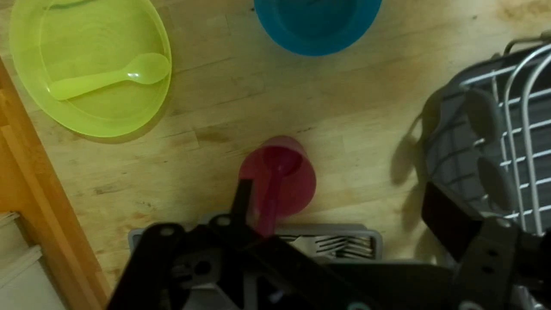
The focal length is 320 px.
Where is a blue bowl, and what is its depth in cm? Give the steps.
Position in the image: (318, 26)
Edges: (263, 28), (368, 28)
Size in pixels = 368 - 263 = 105 px
Physical size: about 10.1 cm
Distance from the camera = focal length * physical size / size in pixels = 320 * 10.1 / 105 = 30.8 cm
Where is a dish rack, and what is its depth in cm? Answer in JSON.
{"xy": [495, 185], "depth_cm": 25.7}
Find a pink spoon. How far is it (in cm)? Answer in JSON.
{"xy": [273, 189], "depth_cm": 32.1}
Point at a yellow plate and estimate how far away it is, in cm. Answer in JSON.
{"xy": [101, 36], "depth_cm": 36.4}
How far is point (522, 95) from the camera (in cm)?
24.4
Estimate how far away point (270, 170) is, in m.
0.326
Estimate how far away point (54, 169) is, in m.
0.423
